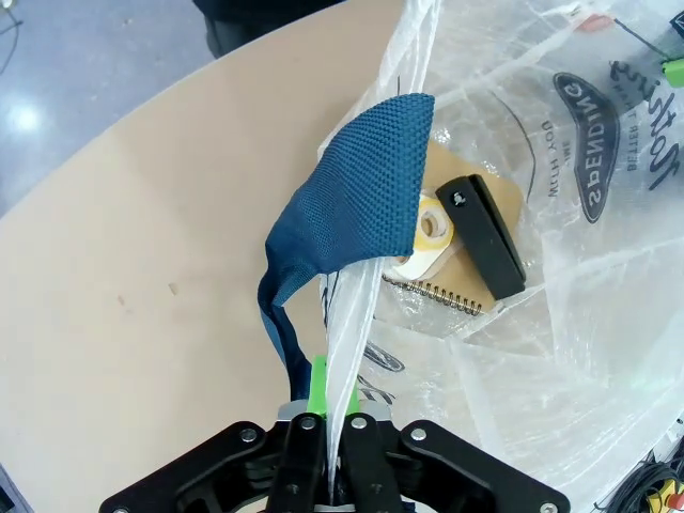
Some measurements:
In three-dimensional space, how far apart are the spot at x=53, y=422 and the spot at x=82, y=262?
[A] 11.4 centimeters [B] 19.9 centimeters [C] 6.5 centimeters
[B]
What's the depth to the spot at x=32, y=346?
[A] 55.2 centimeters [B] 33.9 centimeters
[B]
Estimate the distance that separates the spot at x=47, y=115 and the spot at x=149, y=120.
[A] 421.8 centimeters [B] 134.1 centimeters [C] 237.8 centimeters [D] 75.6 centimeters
[B]
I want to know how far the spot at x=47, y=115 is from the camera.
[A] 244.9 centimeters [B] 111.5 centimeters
[B]
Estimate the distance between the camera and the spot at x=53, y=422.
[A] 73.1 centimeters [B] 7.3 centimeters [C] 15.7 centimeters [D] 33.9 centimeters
[D]
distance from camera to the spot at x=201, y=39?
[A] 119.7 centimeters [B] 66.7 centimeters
[A]
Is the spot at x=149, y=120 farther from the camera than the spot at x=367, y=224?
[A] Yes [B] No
[A]
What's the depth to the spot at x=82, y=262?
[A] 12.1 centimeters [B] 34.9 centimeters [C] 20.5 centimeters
[B]
